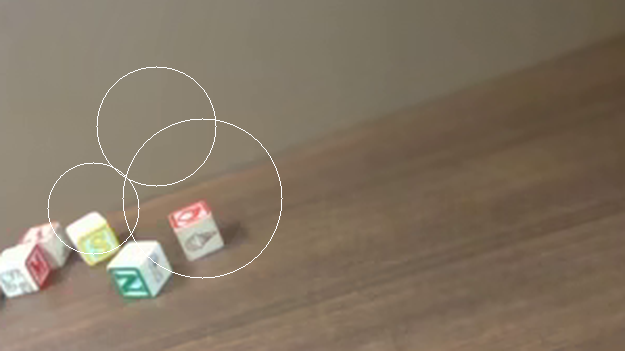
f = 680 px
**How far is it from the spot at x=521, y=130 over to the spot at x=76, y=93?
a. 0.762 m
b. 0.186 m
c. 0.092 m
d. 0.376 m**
d.

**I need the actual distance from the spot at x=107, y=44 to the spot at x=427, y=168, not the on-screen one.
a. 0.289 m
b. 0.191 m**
a.

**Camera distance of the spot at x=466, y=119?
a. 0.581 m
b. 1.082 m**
a.

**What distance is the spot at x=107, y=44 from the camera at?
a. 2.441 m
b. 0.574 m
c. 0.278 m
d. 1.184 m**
b.

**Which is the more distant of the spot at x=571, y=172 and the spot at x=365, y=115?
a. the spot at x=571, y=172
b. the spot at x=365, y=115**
b.

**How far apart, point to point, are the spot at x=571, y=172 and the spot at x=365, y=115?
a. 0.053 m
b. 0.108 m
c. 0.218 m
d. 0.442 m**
c.

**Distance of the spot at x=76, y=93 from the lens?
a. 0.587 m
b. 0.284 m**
a.

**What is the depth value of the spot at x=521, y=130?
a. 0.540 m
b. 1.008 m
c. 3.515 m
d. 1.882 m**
a.

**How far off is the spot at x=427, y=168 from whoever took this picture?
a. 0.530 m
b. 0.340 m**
a.

